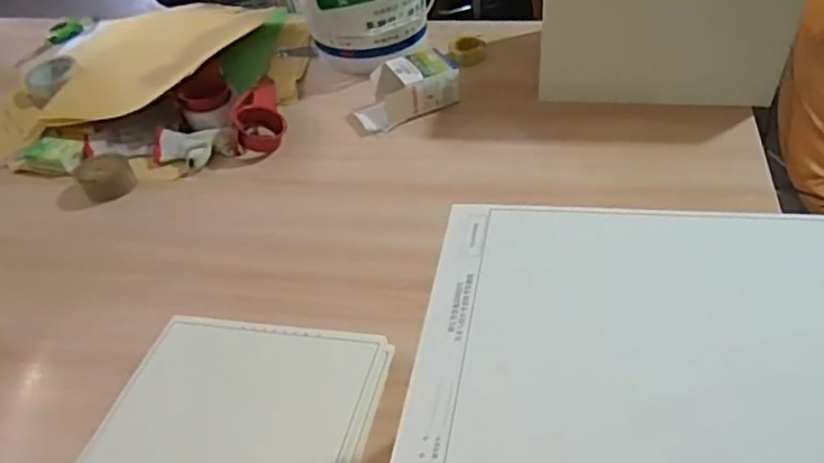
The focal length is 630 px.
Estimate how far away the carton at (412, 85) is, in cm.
102.8
